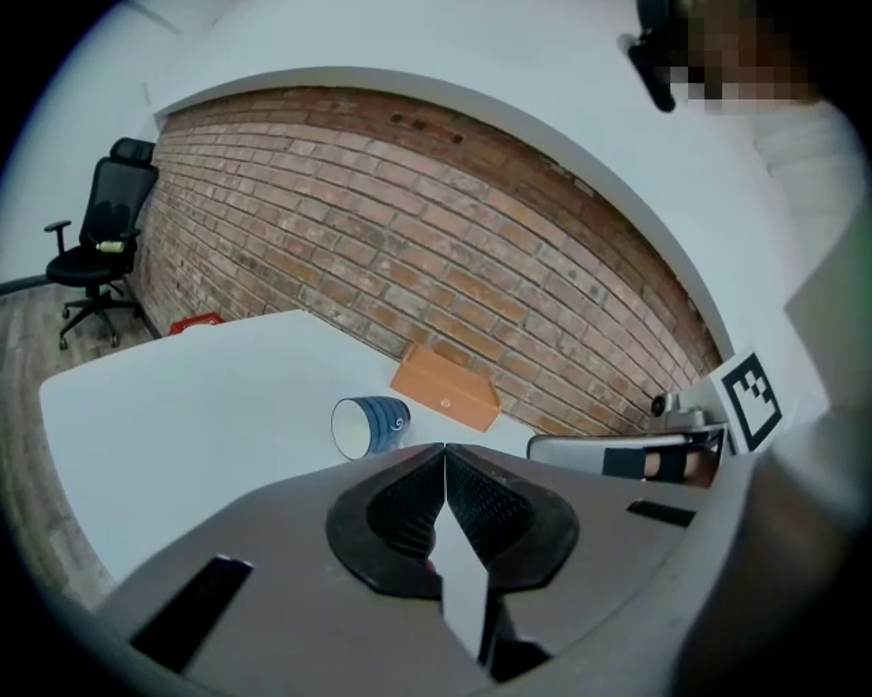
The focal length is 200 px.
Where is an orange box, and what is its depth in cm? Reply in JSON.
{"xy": [428, 379], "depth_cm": 41.6}
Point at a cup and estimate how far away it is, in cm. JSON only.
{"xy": [368, 425], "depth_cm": 21.4}
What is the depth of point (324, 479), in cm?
6.2
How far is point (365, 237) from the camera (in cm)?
48.1
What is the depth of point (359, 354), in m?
0.485
